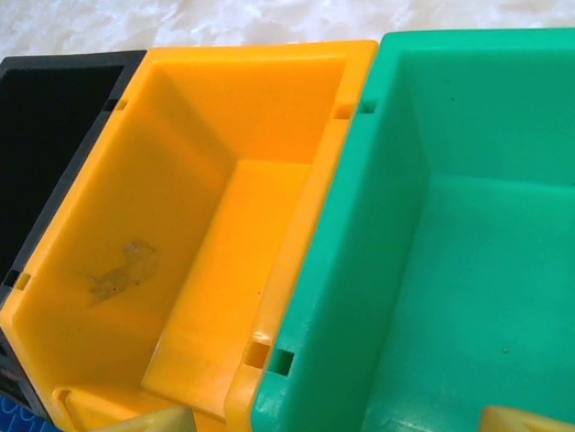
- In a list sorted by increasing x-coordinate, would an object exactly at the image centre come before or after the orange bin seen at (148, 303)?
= after
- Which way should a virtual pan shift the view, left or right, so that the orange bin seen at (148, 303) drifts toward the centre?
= left
